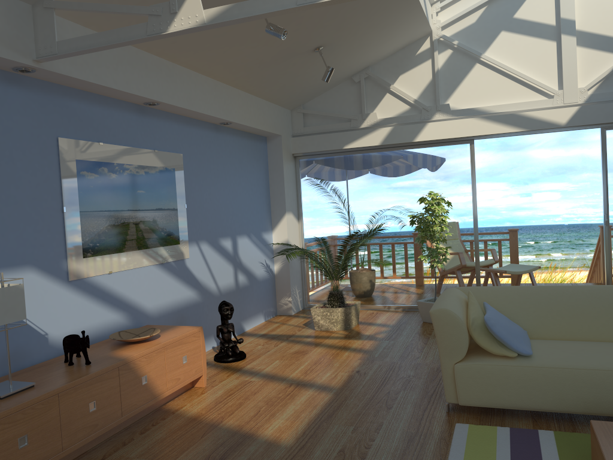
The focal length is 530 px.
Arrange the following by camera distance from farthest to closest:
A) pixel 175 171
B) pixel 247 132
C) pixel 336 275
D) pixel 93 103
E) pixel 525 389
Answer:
1. pixel 247 132
2. pixel 336 275
3. pixel 175 171
4. pixel 93 103
5. pixel 525 389

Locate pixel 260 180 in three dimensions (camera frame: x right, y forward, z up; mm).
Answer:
(-549, 6285, 585)

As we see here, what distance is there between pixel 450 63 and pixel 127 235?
4.13 metres

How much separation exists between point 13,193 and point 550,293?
3.50m

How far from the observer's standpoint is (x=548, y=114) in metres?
5.67

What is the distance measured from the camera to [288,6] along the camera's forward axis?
8.24ft

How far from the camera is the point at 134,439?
311 cm

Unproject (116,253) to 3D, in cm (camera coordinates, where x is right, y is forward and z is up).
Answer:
(-140, 391, -17)

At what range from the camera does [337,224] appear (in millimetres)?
6695

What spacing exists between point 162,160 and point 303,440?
2.62 meters

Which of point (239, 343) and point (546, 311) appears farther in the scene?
point (239, 343)

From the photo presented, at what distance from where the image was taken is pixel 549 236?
38.8 ft

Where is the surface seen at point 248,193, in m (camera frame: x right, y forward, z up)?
(-0.66, 5.98, 0.41)

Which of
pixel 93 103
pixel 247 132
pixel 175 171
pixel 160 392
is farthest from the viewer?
pixel 247 132

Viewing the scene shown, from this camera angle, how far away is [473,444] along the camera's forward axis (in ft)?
9.12

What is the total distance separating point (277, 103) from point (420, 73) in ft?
5.63

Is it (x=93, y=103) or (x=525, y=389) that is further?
(x=93, y=103)

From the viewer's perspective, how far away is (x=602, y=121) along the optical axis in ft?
18.1

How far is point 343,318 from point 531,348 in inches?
101

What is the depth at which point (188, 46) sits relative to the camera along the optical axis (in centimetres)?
420

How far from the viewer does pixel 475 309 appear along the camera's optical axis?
335 centimetres

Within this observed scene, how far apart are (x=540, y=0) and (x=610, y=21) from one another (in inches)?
29.1
